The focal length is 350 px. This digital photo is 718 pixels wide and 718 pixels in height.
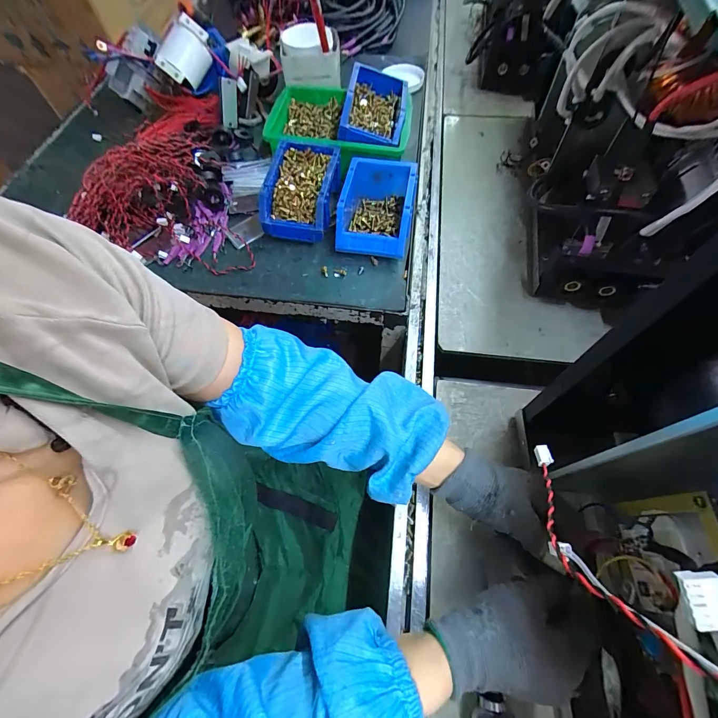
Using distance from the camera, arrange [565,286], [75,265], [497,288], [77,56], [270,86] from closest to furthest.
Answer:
[75,265]
[565,286]
[497,288]
[270,86]
[77,56]

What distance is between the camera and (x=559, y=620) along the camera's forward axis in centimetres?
27.7

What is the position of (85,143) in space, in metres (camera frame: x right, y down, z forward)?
(-0.601, -0.473, 0.757)

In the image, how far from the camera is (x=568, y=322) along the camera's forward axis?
0.52 meters

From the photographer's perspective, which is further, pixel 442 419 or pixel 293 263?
pixel 293 263

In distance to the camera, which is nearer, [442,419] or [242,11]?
[442,419]

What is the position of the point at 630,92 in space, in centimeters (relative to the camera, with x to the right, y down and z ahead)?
(36.0, -35.3, 45.6)

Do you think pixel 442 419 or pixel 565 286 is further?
pixel 565 286

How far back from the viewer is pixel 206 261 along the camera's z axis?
545 mm

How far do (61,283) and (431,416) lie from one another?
292mm

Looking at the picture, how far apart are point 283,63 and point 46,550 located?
2.635 feet

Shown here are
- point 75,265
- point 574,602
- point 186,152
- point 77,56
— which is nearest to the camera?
point 75,265

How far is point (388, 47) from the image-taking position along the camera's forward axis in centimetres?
95.8

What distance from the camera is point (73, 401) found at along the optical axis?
0.582ft

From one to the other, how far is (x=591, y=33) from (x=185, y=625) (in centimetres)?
73.9

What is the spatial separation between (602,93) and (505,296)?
0.29 m

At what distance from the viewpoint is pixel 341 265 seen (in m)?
0.55

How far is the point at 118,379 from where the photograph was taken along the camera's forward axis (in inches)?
8.10

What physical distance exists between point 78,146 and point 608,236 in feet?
3.51

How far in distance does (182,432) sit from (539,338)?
0.48m

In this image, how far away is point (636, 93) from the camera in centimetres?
45.7

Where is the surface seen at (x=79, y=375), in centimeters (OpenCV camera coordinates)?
(-15.2, 0.9, 18.8)

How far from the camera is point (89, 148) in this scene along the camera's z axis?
0.76m
